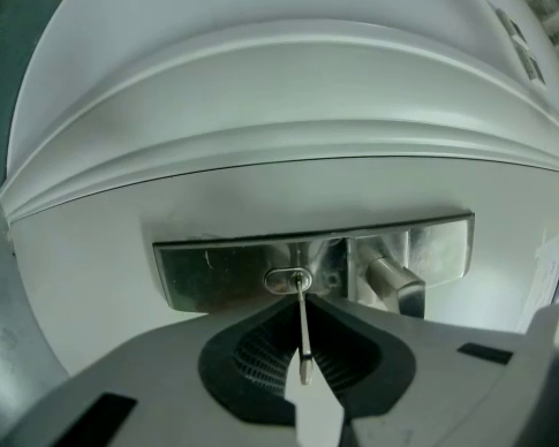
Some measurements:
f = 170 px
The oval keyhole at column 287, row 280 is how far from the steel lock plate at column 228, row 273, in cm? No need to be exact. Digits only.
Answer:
5
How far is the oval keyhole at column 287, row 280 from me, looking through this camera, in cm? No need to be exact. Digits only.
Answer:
13
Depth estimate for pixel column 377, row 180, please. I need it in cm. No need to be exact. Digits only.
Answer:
12
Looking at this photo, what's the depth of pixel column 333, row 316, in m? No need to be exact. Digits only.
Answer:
0.08
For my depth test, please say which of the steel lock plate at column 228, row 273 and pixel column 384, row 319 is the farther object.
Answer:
steel lock plate at column 228, row 273
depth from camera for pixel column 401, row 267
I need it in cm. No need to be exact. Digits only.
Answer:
10
